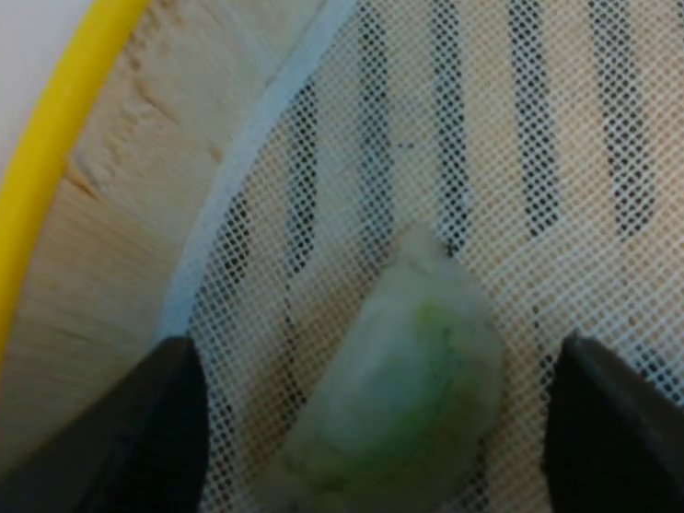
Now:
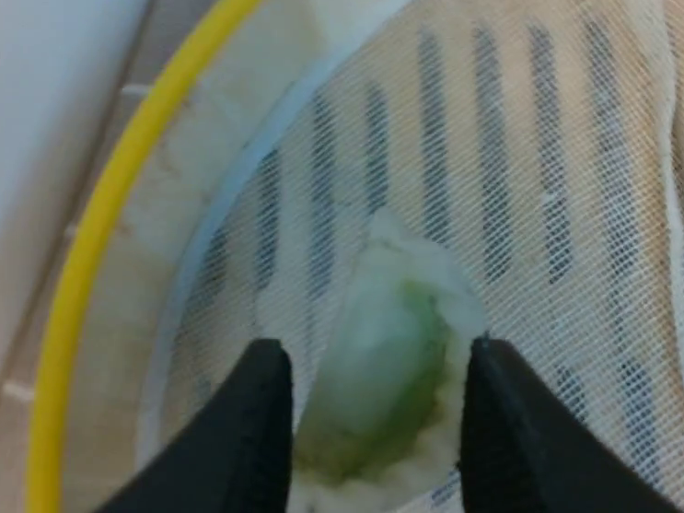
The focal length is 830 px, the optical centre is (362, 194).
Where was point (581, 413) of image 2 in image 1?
out of view
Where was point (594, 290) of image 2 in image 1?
out of view
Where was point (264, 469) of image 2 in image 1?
on the gripper
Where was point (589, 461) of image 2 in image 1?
on the gripper
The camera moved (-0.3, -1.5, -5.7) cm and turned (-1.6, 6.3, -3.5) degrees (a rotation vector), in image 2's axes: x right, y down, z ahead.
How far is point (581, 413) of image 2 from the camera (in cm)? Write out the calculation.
In image 1: out of view, so can't triangulate
Depth by eye ≈ 17.8 cm
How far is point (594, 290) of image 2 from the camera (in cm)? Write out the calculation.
In image 1: out of view, so can't triangulate
Depth by eye ≈ 18.6 cm
